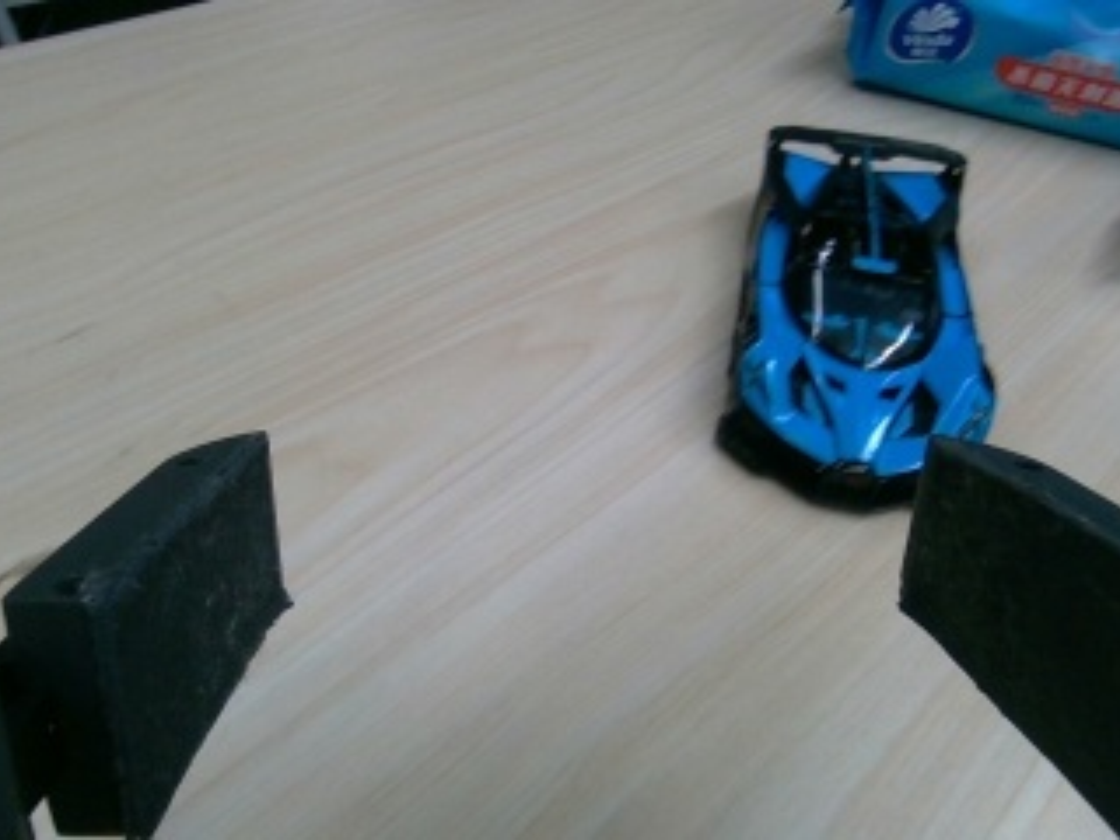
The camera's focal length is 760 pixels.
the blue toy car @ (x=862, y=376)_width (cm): 6.3
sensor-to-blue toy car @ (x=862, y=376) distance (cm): 20.1
